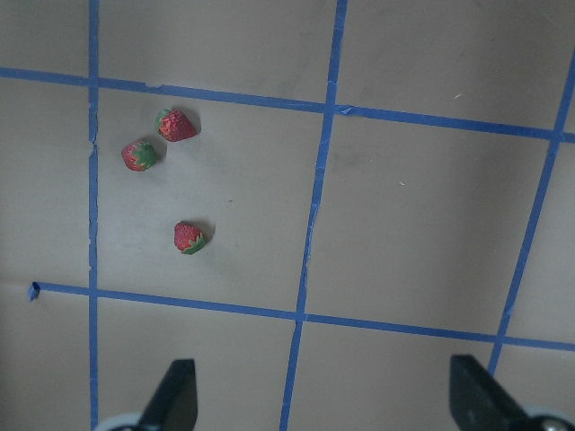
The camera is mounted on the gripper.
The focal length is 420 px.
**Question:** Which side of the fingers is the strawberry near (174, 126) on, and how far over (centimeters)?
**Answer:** left by 12.7 cm

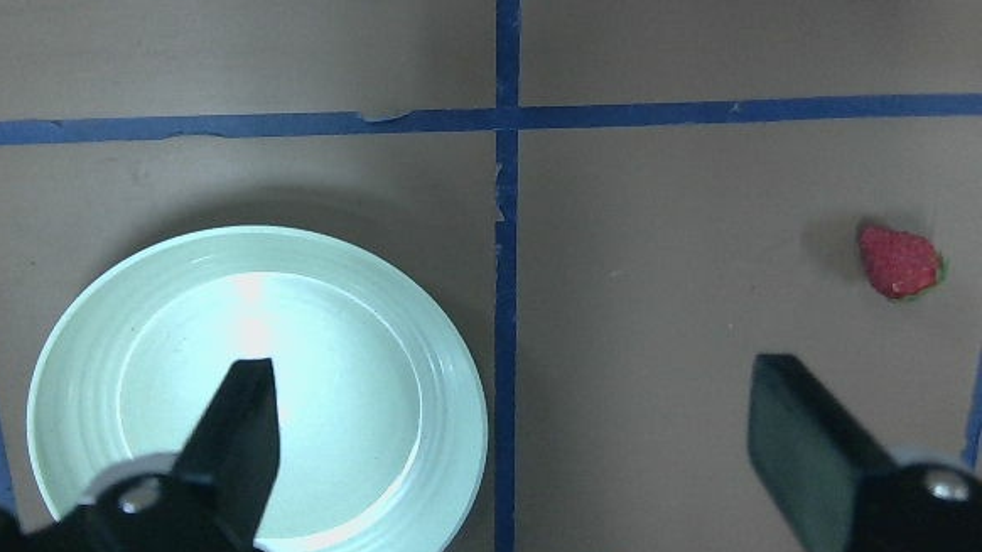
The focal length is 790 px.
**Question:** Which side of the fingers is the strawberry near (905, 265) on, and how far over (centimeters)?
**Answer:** right by 18.0 cm

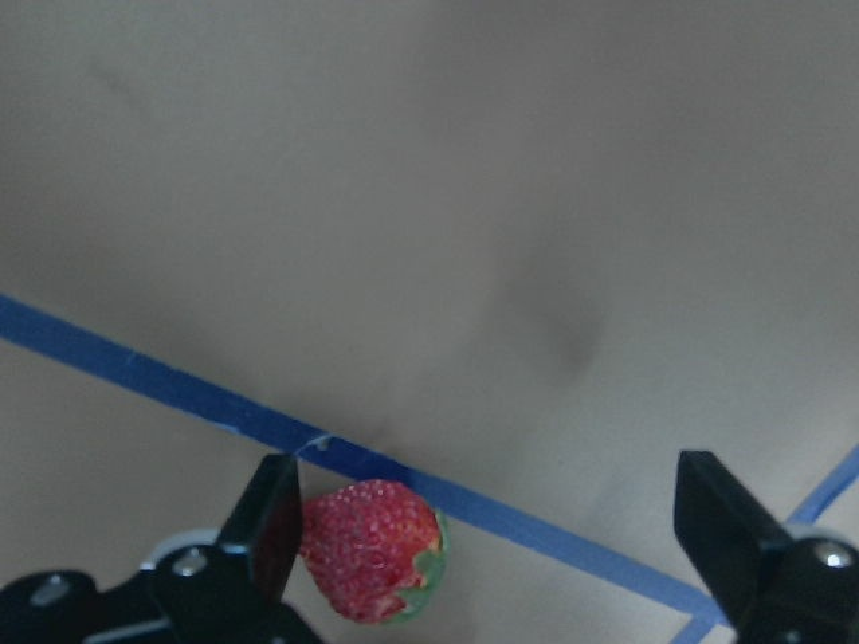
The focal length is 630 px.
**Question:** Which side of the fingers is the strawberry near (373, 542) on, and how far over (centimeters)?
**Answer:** left by 2.5 cm

